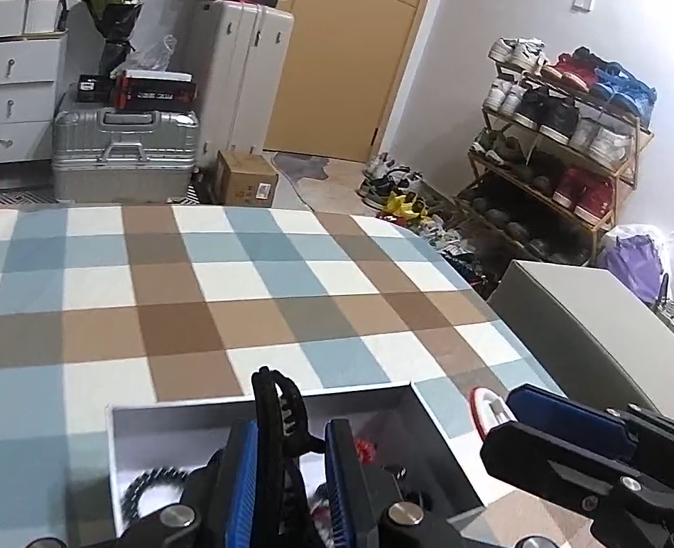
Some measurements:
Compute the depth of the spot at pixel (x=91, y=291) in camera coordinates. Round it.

The depth is 34 centimetres.

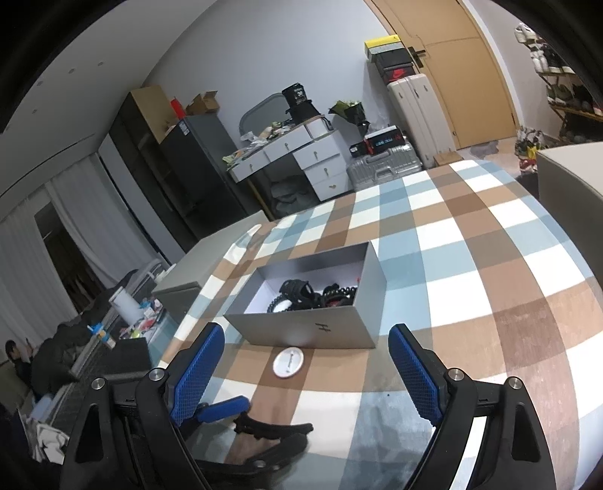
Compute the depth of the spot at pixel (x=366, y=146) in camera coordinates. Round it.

The depth is 136 centimetres.

